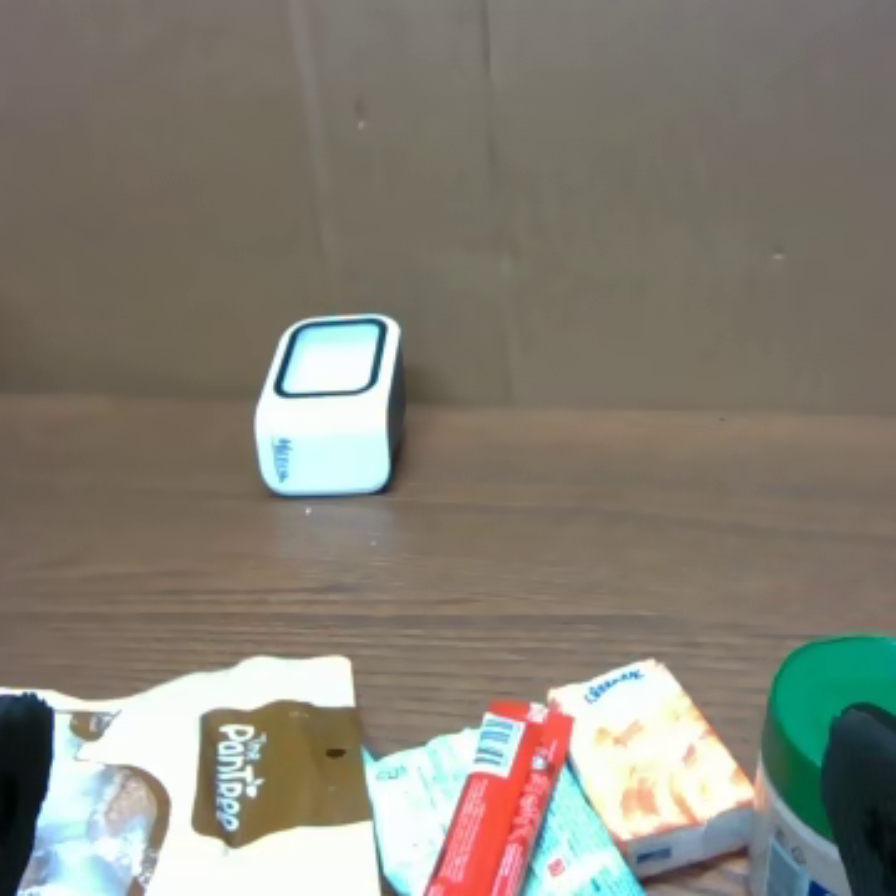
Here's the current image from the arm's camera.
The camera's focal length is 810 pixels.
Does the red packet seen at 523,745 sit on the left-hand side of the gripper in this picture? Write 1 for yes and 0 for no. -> 0
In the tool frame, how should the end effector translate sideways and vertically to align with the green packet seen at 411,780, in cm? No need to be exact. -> left 1, then down 16
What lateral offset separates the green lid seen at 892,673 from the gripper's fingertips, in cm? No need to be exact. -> right 13
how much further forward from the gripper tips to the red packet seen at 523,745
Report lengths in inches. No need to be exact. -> 6
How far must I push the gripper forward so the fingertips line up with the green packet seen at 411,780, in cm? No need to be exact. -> 15
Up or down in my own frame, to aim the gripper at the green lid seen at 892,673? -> down
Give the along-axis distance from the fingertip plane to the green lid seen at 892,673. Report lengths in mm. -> 113
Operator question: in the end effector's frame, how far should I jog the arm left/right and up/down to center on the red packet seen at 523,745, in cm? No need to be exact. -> right 3, then down 15
